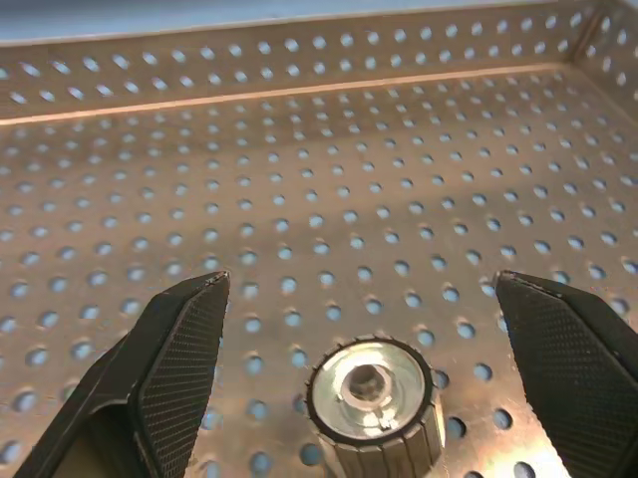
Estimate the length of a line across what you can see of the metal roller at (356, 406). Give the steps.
Physical span ≈ 3.8 cm
Endpoints: (307, 406), (440, 406)
Span in pixels = 440 - 307 = 133 px
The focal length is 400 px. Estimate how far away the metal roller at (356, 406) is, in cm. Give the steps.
Depth = focal length · physical span / span in pixels = 400 · 3.8 / 133 = 11.4 cm
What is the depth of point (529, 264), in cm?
17.4
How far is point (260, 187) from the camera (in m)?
0.20
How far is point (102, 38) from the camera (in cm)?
22.0
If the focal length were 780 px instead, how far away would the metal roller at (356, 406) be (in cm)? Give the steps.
Depth = focal length · physical span / span in pixels = 780 · 3.8 / 133 = 22.3 cm
